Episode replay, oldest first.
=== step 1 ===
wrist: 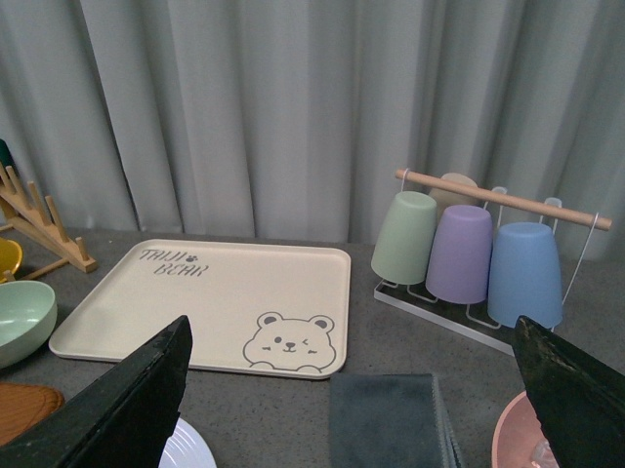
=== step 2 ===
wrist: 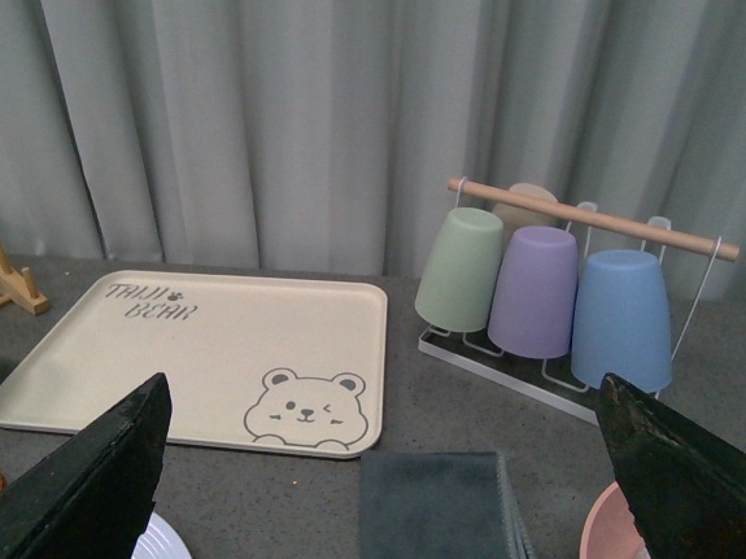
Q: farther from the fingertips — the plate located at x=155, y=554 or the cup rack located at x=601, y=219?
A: The cup rack
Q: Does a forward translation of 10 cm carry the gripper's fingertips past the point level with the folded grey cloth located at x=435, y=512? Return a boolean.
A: False
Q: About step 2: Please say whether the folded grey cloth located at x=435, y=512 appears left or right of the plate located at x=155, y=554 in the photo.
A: Right
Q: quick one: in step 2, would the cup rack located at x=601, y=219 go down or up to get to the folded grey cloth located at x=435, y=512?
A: Down
